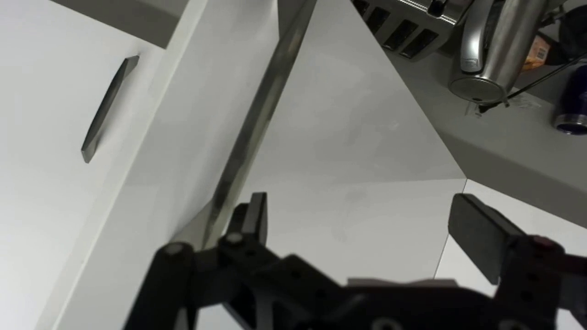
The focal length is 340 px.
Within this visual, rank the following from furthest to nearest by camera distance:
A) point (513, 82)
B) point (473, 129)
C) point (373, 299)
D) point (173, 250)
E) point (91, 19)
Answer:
point (473, 129)
point (513, 82)
point (91, 19)
point (173, 250)
point (373, 299)

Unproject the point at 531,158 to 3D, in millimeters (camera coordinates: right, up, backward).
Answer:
(666, 19, -940)

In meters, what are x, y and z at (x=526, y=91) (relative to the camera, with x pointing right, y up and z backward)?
(0.620, 0.194, -0.893)

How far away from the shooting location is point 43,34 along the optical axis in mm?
523

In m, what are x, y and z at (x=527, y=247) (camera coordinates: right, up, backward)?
(0.078, -0.027, -0.112)

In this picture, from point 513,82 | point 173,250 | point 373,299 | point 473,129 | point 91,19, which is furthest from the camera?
point 473,129

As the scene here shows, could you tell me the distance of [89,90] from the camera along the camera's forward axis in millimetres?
524

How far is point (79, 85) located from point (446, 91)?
33.92 inches

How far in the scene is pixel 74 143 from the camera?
51.5 cm

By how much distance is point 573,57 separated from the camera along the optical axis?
742 millimetres

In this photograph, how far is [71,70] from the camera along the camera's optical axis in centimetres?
52.3

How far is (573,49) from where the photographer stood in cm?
73.3

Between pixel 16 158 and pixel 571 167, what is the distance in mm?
1277

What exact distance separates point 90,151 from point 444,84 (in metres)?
0.863

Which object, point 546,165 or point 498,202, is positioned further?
point 546,165

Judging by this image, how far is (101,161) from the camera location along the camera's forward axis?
1.685 feet

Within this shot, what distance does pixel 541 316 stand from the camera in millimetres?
76

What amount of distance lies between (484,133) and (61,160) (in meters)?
0.980

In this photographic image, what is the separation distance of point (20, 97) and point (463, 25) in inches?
31.41

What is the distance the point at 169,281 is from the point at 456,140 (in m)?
0.968

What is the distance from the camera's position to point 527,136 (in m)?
0.941

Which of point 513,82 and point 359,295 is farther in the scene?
point 513,82

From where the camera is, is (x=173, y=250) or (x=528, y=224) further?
(x=528, y=224)
